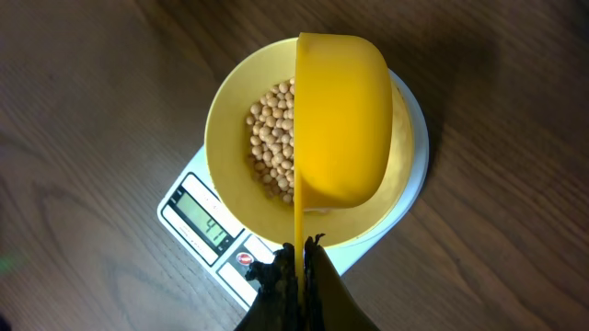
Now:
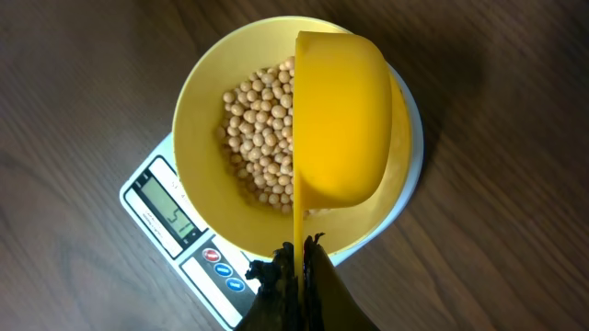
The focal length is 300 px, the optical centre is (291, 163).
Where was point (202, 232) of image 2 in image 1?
[234, 238]
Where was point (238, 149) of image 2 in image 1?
[261, 157]
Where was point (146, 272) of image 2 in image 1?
[186, 282]
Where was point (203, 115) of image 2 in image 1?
[229, 130]
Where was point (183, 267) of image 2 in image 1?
[220, 272]
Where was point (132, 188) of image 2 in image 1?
[168, 204]
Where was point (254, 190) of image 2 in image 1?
[278, 193]
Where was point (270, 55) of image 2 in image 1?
[282, 72]
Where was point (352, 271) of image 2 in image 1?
[375, 262]
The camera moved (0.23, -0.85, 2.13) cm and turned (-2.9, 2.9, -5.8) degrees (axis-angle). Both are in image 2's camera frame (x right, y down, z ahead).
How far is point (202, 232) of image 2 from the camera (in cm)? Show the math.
Match in image 1: (234, 238)
Lens distortion: small
Without the rotation = (234, 238) rotated by (2.9, -2.9, 5.8) degrees = (212, 216)
Shift in y = 216 - 232 = -16 px
Pixels from centre = 216 - 163 = 53 px
Depth = (focal length * move down - pixels from centre * move ahead) / shift = (300 * (-0.85) - 53 * 2.13) / (-16) = (-255 - 112.89) / (-16) = -367.89 / (-16) = 23.0 cm
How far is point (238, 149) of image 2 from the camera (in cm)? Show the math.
Match in image 1: (261, 157)
Lens distortion: small
Without the rotation = (261, 157) rotated by (2.9, -2.9, 5.8) degrees = (247, 138)
Shift in y = 138 - 149 = -11 px
Pixels from centre = 138 - 163 = -25 px
Depth = (focal length * move down - pixels from centre * move ahead) / shift = (300 * (-0.85) - (-25) * 2.13) / (-11) = (-255 - (-53.25)) / (-11) = -201.75 / (-11) = 18.3 cm
